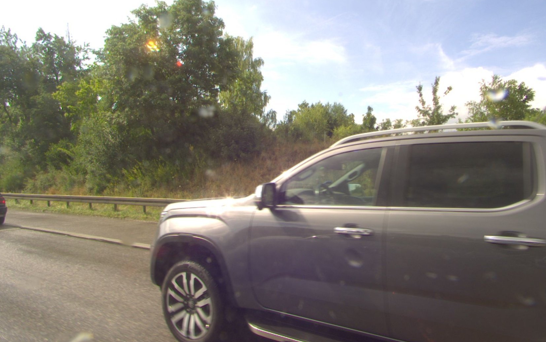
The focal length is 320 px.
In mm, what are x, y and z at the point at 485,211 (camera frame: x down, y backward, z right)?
(220, -1780, 1199)

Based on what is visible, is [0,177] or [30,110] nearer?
[30,110]

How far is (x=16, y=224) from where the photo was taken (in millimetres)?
11252

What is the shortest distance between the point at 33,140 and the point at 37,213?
81.0 ft

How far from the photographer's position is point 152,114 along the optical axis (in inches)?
777

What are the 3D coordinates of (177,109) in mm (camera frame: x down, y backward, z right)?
(-3513, -19758, -5693)

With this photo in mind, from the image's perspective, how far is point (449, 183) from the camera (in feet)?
6.33

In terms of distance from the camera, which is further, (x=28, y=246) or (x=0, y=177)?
(x=0, y=177)

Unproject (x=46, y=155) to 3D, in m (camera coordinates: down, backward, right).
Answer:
(-1.37, -30.82, -20.84)

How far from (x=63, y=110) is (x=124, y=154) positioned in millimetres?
11966

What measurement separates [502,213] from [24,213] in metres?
18.7

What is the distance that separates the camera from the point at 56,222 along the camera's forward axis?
459 inches

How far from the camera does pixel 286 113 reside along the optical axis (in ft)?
68.2

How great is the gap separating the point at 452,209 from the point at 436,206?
0.09m

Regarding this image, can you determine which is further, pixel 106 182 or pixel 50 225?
pixel 106 182

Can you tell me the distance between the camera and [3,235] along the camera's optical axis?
29.5ft

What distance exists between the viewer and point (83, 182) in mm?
23544

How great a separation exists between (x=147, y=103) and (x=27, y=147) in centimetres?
2478

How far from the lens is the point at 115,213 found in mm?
14004

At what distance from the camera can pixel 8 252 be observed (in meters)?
6.95

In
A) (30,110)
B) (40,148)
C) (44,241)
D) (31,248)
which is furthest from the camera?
(40,148)

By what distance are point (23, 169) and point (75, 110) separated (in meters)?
8.33

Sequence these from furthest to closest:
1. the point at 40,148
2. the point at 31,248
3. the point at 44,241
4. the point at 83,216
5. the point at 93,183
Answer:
the point at 40,148 → the point at 93,183 → the point at 83,216 → the point at 44,241 → the point at 31,248
